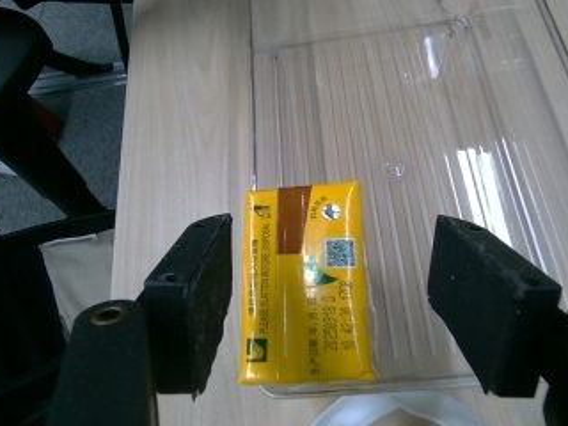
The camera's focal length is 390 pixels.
further back: the spot at pixel (306, 220) or the spot at pixel (382, 181)	the spot at pixel (382, 181)
the spot at pixel (536, 281) observed depth	69 mm
the spot at pixel (458, 176) camera distance	243 mm
camera-to-spot at pixel (75, 73) distance	1208 mm
depth of the spot at pixel (6, 181)	1170 mm
range to the spot at pixel (84, 291)	350 mm
dist the spot at pixel (536, 281) to the spot at pixel (75, 73)	1407 mm
